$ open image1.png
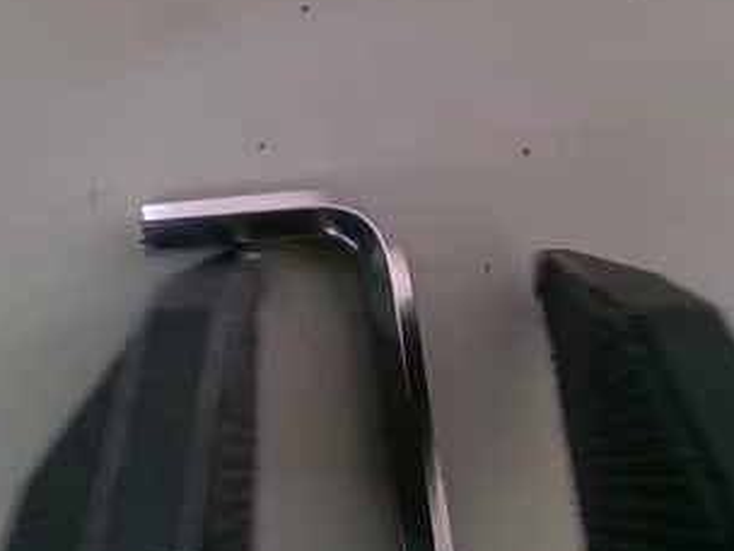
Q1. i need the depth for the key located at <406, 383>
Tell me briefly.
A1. Estimated at 99 mm.

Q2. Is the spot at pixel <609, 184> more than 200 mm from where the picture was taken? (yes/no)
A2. No.

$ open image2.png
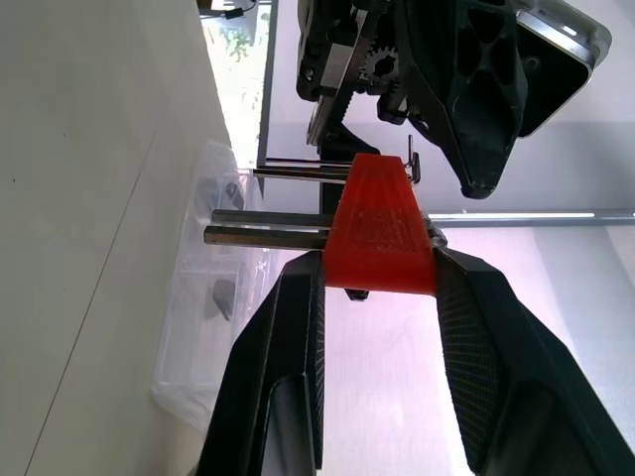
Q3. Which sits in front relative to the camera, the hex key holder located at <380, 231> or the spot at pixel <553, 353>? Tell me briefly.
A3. Closer: the spot at pixel <553, 353>

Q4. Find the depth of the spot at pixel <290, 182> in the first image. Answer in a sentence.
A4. I'd estimate 103 mm.

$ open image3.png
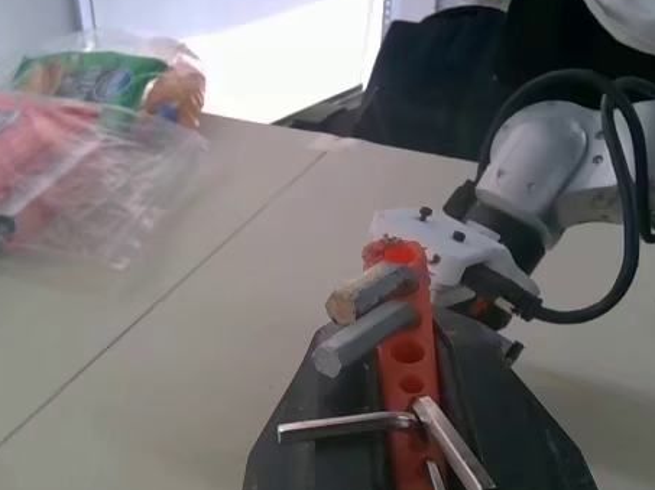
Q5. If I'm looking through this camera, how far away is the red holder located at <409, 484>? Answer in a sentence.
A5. It's 64 mm away.

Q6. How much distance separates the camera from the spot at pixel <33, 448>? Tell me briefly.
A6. Looks like 282 mm.

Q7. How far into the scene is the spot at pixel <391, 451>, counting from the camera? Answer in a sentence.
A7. It's about 65 mm away.

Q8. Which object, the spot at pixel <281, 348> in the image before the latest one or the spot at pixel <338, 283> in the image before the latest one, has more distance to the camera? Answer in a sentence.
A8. The spot at pixel <338, 283> in the image before the latest one is the farther one.

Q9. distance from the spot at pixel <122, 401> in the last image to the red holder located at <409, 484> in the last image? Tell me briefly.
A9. Approximately 285 mm.

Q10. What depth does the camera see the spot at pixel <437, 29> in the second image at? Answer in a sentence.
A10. The depth is 91 mm.

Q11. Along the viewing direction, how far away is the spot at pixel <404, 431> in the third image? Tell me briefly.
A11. Around 65 mm.

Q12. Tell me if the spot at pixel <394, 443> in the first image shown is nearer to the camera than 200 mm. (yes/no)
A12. Yes.

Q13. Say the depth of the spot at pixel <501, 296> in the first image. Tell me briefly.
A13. 103 mm, roughly.

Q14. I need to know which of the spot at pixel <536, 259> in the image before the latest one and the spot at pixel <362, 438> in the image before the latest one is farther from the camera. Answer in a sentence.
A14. The spot at pixel <536, 259> in the image before the latest one is deeper.

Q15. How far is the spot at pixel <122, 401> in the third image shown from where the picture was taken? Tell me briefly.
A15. Maybe 314 mm.

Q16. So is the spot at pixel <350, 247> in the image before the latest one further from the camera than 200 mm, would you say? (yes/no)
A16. No.

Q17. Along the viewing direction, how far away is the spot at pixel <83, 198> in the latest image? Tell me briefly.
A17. Approximately 449 mm.

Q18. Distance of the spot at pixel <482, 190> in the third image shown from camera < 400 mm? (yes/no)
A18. Yes.

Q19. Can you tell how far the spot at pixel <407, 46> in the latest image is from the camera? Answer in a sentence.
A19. The depth is 1175 mm.

